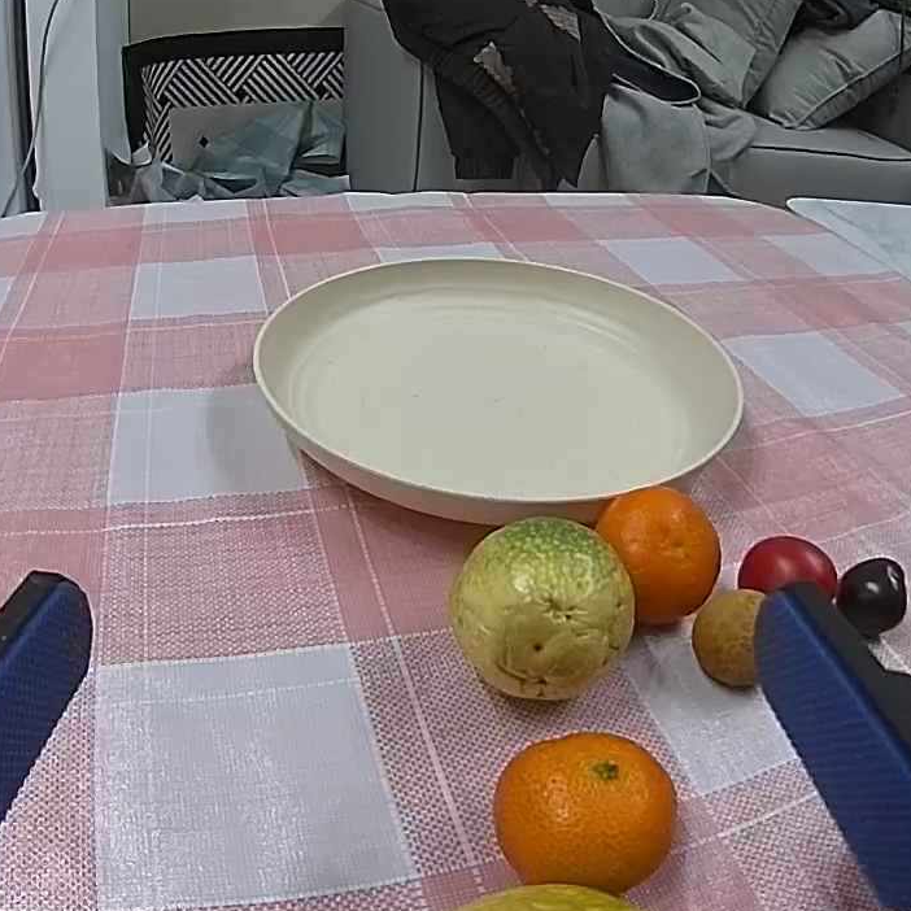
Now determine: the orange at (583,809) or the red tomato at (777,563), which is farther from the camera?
The red tomato lies farther out.
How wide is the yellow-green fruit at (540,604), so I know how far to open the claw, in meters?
I'd say 0.051 meters.
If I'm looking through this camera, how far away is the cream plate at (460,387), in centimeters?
That's 39.2 centimeters.
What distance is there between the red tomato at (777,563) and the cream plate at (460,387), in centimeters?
Around 18.5 centimeters.
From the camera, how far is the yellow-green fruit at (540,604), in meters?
About 0.207 meters from the camera.
